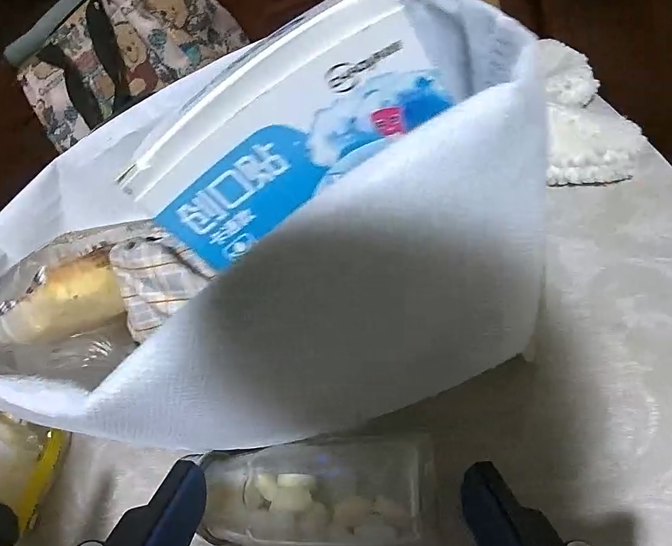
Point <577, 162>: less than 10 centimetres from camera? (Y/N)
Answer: N
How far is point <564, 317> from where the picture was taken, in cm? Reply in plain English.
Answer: The range from the camera to point <564, 317> is 13.6 centimetres.
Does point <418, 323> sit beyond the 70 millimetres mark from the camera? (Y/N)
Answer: Y
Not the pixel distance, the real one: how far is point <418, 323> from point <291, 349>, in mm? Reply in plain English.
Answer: Point <418, 323> and point <291, 349> sit about 28 millimetres from each other.
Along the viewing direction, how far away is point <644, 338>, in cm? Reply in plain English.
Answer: From where the picture was taken, point <644, 338> is about 11.7 centimetres away.
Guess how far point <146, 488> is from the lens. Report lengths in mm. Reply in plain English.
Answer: The z-distance from the camera to point <146, 488> is 152 millimetres.
